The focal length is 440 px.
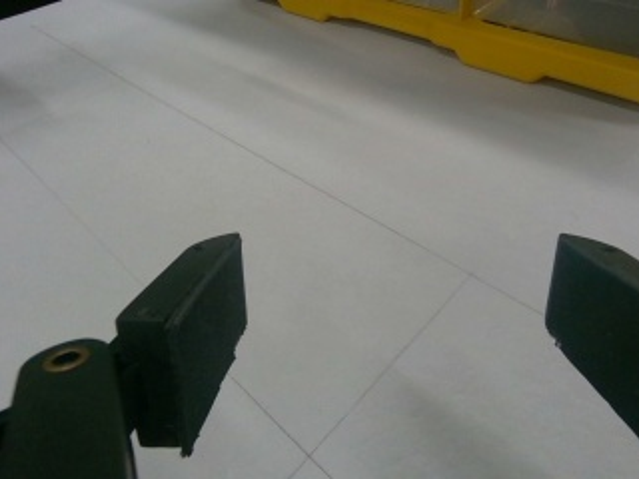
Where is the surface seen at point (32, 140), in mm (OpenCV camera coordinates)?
(-188, -65, 301)

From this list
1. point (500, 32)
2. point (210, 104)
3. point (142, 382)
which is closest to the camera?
point (142, 382)

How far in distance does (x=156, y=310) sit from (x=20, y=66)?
0.42 metres

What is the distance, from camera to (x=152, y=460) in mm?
148

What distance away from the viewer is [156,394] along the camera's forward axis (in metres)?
0.07

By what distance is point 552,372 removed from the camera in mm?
145

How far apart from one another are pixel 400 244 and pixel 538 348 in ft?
0.23

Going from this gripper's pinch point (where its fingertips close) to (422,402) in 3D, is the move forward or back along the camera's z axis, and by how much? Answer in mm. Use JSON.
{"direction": "forward", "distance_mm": 36}

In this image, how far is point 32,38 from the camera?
0.42 metres

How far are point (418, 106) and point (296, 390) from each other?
0.619 feet

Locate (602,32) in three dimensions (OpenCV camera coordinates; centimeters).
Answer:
(15.9, -11.7, 23.0)

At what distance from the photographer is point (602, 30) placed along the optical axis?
229 mm

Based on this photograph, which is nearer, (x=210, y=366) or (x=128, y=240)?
(x=210, y=366)

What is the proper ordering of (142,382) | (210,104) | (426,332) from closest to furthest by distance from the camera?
1. (142,382)
2. (426,332)
3. (210,104)

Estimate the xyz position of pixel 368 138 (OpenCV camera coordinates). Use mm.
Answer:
(29, -59, 252)

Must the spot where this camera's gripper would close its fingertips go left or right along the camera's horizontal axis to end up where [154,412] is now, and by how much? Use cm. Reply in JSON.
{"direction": "left", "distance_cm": 4.5}

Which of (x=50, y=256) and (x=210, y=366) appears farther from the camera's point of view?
(x=50, y=256)

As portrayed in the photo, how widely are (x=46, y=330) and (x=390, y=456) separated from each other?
0.499ft

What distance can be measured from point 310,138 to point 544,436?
194 millimetres

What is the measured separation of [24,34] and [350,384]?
0.47 metres

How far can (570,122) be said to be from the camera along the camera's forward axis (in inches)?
9.17

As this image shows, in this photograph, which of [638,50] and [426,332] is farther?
[638,50]

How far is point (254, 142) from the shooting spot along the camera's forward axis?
0.27 meters

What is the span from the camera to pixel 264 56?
34.5cm

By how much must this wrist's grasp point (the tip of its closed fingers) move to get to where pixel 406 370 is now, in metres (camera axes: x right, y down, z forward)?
(0.013, 0.041, 0.044)

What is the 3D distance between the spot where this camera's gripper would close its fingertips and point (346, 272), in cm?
7.9

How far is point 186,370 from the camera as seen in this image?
0.07 m
